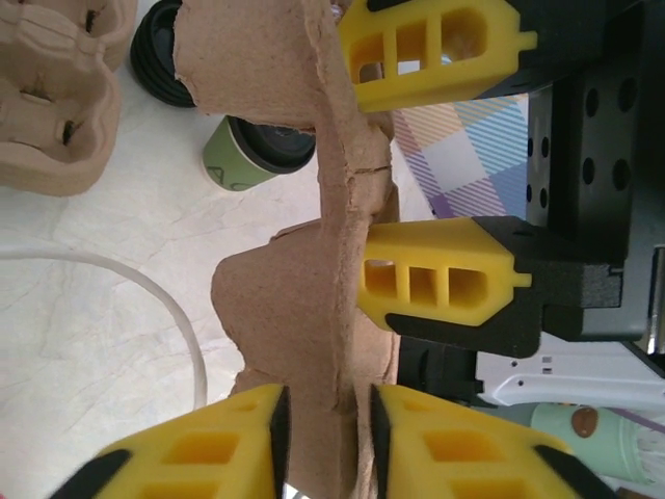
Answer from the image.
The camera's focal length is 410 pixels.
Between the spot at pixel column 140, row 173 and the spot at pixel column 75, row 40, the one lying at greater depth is the spot at pixel column 140, row 173.
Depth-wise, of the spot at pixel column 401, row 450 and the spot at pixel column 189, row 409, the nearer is the spot at pixel column 401, row 450.
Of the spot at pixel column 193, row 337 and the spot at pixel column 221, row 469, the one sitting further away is the spot at pixel column 193, row 337.
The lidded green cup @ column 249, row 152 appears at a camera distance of 13.8in.
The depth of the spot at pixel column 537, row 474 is 2.2in.
